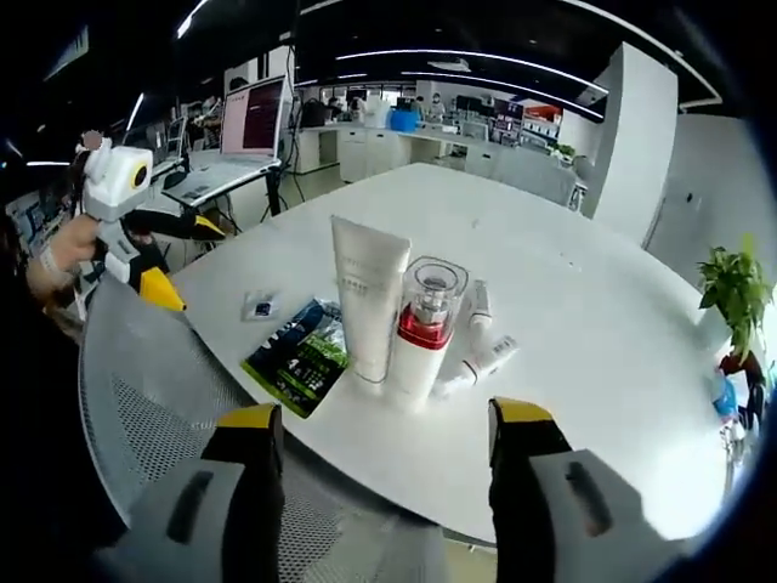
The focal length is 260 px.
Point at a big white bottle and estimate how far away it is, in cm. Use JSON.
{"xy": [435, 282], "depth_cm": 15.4}
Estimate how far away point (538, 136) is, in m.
3.58
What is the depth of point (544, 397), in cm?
25.1
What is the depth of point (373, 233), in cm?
15.2
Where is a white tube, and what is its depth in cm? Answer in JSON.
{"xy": [370, 258], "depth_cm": 16.1}
